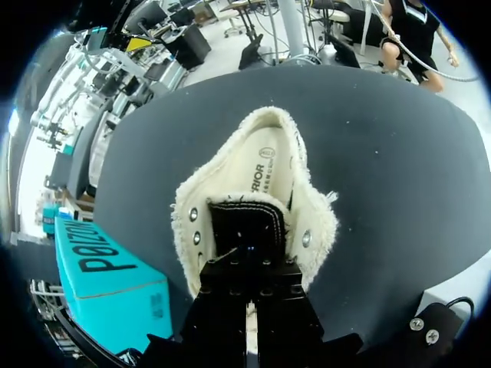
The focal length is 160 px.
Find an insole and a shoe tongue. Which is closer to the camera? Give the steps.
Insole: at (258, 168), depth ≈ 16.4 cm
Shoe tongue: at (248, 224), depth ≈ 12.1 cm
Comparison: 12.1 < 16.4
Closer: shoe tongue
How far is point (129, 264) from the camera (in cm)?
18.5
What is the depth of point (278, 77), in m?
0.215
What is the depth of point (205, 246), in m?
0.120
